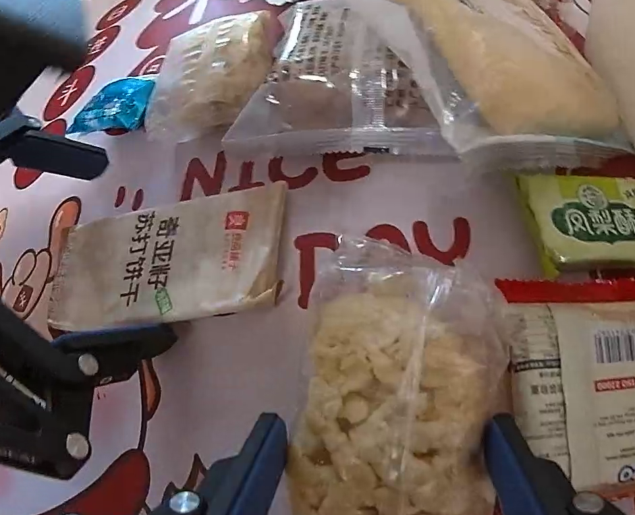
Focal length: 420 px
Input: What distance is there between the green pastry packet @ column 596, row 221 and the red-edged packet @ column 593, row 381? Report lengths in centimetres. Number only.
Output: 6.1
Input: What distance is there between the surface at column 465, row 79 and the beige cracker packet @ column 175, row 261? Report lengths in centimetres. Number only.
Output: 12.7
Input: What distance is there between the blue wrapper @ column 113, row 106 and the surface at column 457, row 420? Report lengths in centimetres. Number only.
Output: 24.3
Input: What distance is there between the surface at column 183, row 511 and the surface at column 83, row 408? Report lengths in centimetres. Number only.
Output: 5.9
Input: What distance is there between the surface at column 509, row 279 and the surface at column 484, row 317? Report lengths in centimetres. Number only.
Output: 3.7
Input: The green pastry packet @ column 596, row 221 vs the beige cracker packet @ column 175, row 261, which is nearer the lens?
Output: green pastry packet
